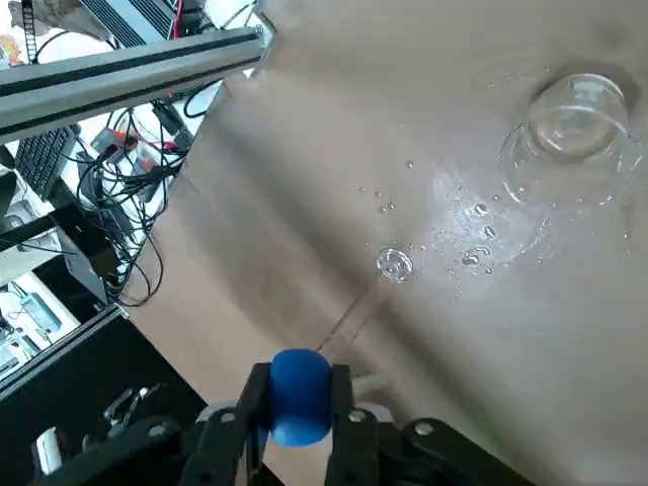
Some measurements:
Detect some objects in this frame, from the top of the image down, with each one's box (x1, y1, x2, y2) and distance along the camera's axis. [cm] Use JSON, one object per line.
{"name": "clear glass cup", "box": [499, 74, 643, 213], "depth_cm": 39.9}
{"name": "black cable bundle", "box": [70, 108, 186, 307], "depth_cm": 106.6}
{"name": "black keyboard", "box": [15, 125, 80, 200], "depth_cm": 106.3}

